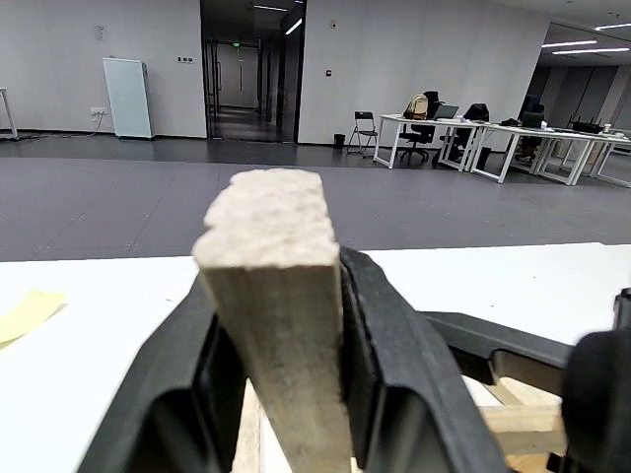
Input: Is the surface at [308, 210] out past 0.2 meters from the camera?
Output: Nope.
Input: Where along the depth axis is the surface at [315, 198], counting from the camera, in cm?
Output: Depth: 7.0 centimeters.
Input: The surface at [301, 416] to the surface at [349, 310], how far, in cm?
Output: I'd say 3.9 centimeters.
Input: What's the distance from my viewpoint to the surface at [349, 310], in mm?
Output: It's about 63 millimeters away.
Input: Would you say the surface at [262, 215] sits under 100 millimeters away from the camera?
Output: Yep.
